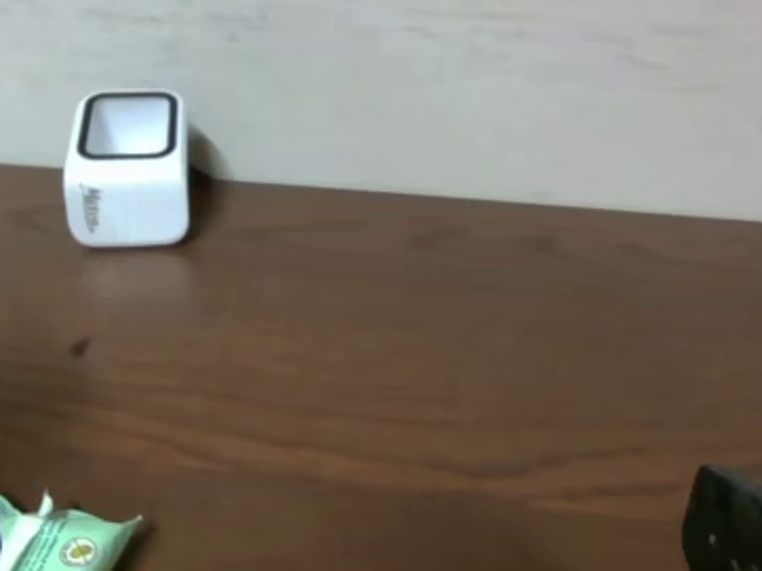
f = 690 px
Suppose one were moved onto the camera's line of sight to the other, both keeping their distances. Which of the green packet @ (62, 550) or the white barcode scanner would do the blocking?
(A) the white barcode scanner
(B) the green packet
B

Which direction, left or right, would a camera pan that heads toward the white barcode scanner?
(A) right
(B) left
B

Suppose the green packet @ (62, 550) were carried across to the other side of the gripper. Would the gripper then be to the right of it, as the camera sees it?
(A) yes
(B) no
B

If the camera pans steadily, which direction, right or left, makes the white barcode scanner drop out of view soonest?
(A) left
(B) right
B

